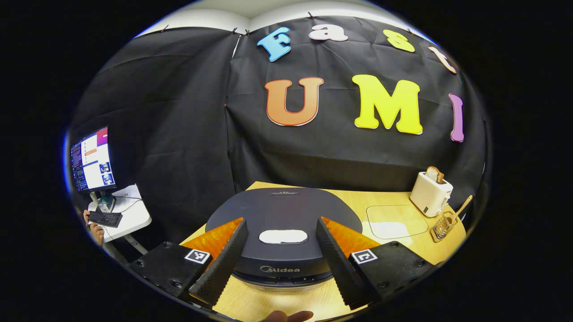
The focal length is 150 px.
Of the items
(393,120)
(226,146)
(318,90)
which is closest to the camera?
(393,120)

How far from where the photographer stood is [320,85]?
547 mm

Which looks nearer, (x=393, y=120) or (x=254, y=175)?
(x=393, y=120)

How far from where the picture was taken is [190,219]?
0.699 meters

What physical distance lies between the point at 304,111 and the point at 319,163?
0.925 ft

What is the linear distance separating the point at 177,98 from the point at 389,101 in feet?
3.428

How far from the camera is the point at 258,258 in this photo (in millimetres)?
100

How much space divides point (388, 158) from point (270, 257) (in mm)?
618

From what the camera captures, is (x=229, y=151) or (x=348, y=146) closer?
(x=348, y=146)

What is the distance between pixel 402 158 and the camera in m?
0.463

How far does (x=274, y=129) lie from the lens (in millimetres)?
671

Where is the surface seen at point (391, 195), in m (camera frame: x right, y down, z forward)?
(0.509, 0.178, 0.527)

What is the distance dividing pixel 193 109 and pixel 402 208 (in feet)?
3.816

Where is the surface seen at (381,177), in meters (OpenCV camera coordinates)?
(0.446, 0.080, 0.552)

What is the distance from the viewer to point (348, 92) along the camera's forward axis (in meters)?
0.498

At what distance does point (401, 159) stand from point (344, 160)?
27.4 centimetres

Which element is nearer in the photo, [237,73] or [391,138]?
[391,138]

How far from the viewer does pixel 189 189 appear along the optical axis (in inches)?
27.20

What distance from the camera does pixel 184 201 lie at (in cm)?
67.7

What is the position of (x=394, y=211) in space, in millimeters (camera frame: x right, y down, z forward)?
(420, 216, 399)

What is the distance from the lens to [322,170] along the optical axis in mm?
646

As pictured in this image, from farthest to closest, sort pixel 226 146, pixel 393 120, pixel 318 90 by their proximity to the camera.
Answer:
pixel 226 146 → pixel 318 90 → pixel 393 120

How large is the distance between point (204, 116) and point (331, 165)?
0.748m
